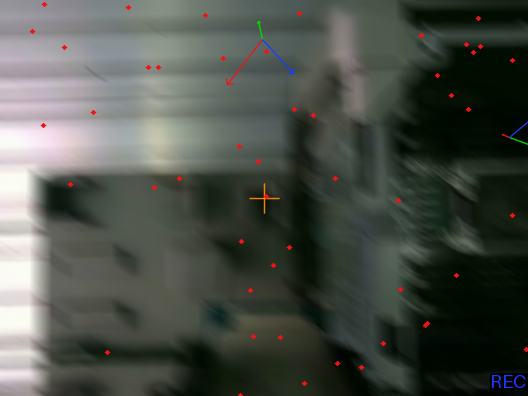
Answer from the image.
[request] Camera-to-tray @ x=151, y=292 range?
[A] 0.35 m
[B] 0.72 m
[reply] A
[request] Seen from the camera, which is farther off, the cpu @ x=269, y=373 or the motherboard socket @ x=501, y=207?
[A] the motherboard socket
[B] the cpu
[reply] A
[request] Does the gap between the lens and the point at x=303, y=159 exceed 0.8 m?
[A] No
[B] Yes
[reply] A
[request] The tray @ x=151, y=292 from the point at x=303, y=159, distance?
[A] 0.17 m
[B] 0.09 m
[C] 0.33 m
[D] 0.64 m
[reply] A
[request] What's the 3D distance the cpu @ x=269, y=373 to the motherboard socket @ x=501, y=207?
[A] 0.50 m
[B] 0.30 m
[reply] B
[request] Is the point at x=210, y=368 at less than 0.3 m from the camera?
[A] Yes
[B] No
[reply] A
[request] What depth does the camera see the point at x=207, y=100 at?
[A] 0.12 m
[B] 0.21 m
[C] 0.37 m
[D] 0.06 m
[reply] C
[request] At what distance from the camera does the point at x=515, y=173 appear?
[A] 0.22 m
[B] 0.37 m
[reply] B
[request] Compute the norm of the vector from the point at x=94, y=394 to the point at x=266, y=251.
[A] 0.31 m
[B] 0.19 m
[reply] B
